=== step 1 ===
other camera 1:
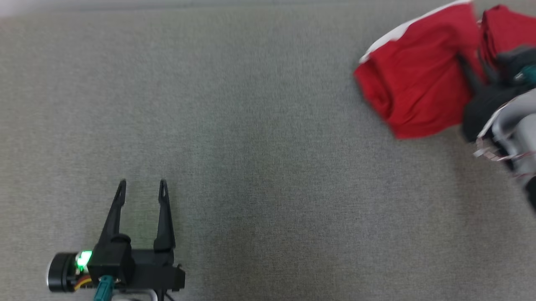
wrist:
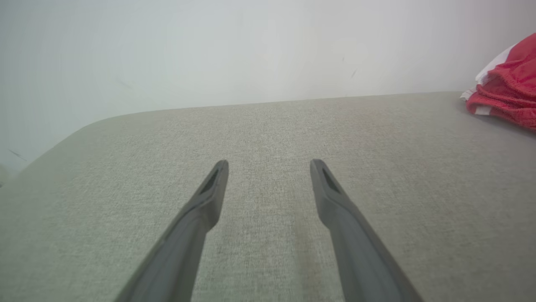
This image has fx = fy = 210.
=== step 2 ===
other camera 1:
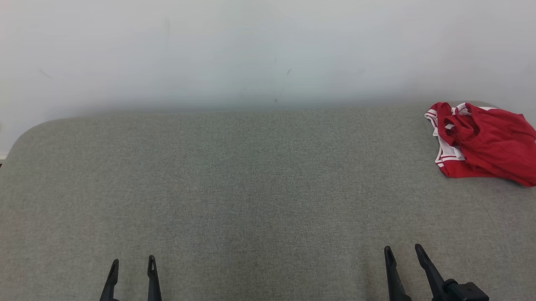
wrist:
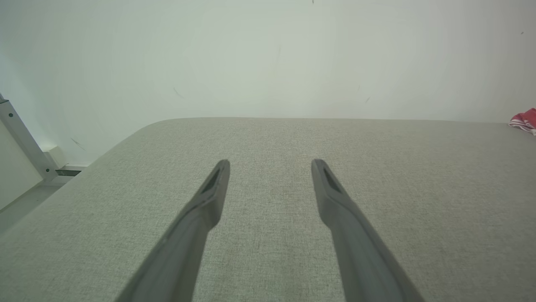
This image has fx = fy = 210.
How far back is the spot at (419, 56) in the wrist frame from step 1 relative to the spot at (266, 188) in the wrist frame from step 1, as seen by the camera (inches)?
Depth difference is 12.8 inches.
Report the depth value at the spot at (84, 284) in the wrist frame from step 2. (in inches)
The camera is 7.0 inches from the spot at (84, 284) in the wrist frame from step 2.
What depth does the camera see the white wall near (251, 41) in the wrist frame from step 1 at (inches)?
Roughly 19.1 inches.
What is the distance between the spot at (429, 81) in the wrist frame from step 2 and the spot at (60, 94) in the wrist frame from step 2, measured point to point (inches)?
It's about 48.4 inches.
